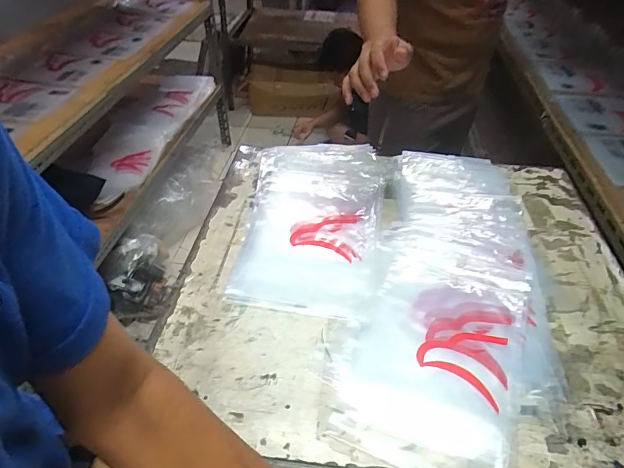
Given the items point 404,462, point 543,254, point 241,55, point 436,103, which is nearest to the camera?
point 404,462

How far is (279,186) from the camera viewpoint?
0.787 meters

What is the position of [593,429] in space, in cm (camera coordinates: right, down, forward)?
(33.3, 23.1, 48.2)

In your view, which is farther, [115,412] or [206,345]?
[206,345]

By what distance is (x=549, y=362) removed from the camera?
54.3 cm

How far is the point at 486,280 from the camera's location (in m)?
0.626

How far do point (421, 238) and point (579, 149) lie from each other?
0.460 metres

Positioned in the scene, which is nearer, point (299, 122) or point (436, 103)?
point (436, 103)

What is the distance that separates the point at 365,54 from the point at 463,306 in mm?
398

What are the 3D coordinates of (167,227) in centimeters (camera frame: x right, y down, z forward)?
(-60.9, -2.9, 171.6)

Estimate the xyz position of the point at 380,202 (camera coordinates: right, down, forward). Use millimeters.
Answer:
(130, -60, 775)

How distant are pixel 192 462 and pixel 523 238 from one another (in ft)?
2.051

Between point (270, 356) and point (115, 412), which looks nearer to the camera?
point (115, 412)

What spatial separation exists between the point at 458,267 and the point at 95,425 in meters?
0.527

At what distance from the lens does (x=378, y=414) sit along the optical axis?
0.496 metres

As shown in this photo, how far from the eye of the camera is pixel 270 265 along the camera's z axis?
66.3 centimetres

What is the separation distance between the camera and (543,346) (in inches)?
22.14

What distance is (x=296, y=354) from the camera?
21.72 inches

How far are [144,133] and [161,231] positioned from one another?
15.87 inches

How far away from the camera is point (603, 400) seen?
50.7 centimetres

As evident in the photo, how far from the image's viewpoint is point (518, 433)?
479 millimetres

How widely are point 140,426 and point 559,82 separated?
4.165 feet

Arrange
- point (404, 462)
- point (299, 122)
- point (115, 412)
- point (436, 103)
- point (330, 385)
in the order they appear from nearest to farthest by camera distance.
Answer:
point (115, 412) < point (404, 462) < point (330, 385) < point (436, 103) < point (299, 122)
